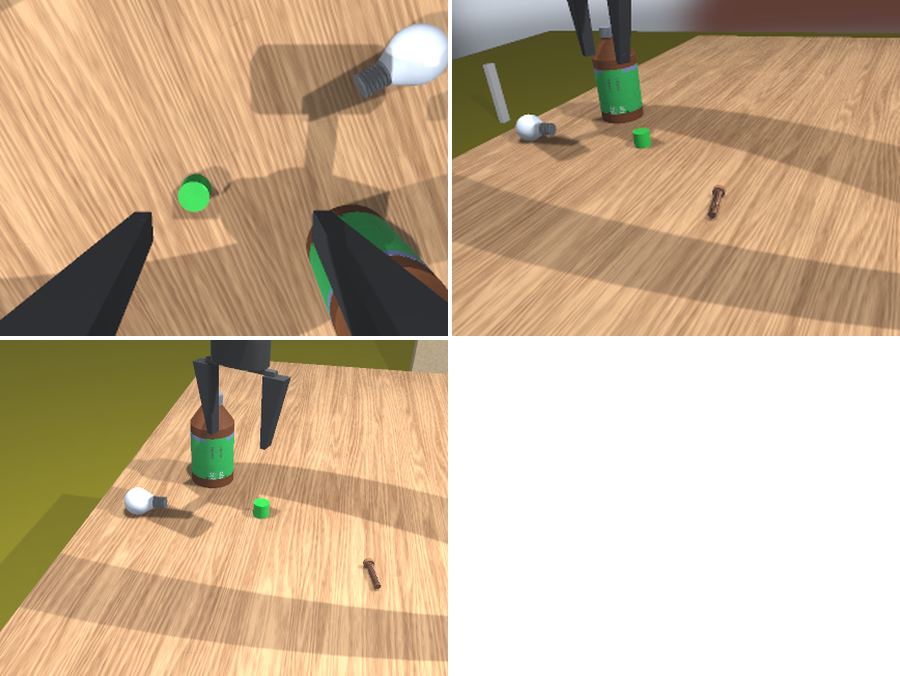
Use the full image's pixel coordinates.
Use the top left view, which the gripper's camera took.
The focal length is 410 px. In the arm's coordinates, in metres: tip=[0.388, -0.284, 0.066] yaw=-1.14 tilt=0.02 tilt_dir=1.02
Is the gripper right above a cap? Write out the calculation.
Cap: at (194, 193)
Spot straight below the gripper: (233, 163)
Offset right in the image ~ -0.026 m
Offset up in the image ~ -0.016 m
Image right, in the arm's axes = (cos(yaw), sin(yaw)) = (cos(-1.14), sin(-1.14)) = (0.418, -0.909)
Image up, in the arm's axes = (-sin(yaw), cos(yaw)) = (0.909, 0.418)
Move = offset right * image right + offset up * image up = -0.026 * (0.418, -0.909) + (-0.016) * (0.909, 0.418) = (-0.025, 0.017) m
New position = tip + move = (0.388, -0.284) + (-0.025, 0.017) = (0.363, -0.267) m
Length of the move = sqrt((-0.025)**2 + 0.017**2) = 0.030 m
Lined up (within 0.02 m)? 0.030 >= 0.02, so no
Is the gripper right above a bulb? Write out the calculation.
Bulb: at (407, 59)
Spot straight below the gripper: (233, 163)
Offset right in the image ~ 0.102 m
Offset up in the image ~ 0.070 m
Image right, in the arm's axes = (cos(yaw), sin(yaw)) = (cos(-1.14), sin(-1.14)) = (0.418, -0.909)
Image up, in the arm's axes = (-sin(yaw), cos(yaw)) = (0.909, 0.418)
Move = offset right * image right + offset up * image up = 0.102 * (0.418, -0.909) + 0.070 * (0.909, 0.418) = (0.106, -0.063) m
New position = tip + move = (0.388, -0.284) + (0.106, -0.063) = (0.494, -0.347) m
Length of the move = sqrt(0.106**2 + (-0.063)**2) = 0.123 m
Lined up (within 0.02 m)? 0.123 >= 0.02, so no
